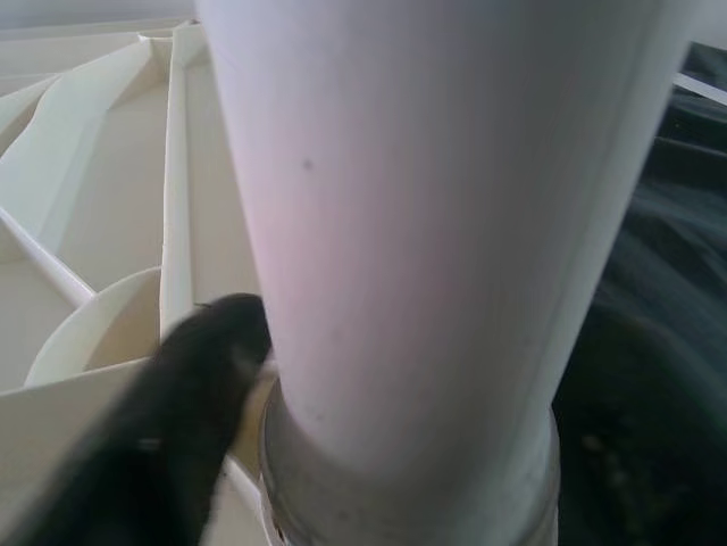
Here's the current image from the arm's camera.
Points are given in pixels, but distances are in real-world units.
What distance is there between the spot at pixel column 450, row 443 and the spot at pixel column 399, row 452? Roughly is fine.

7mm.

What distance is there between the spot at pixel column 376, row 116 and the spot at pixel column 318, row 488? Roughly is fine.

51mm.

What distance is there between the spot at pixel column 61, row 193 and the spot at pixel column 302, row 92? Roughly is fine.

235mm.

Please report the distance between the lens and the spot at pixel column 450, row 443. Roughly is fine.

57mm.

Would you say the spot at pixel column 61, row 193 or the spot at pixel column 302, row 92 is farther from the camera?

The spot at pixel column 61, row 193.

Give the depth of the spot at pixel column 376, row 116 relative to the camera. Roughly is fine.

46mm.

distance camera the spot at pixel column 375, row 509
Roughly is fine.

62mm.

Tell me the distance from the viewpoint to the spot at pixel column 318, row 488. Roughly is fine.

66mm.

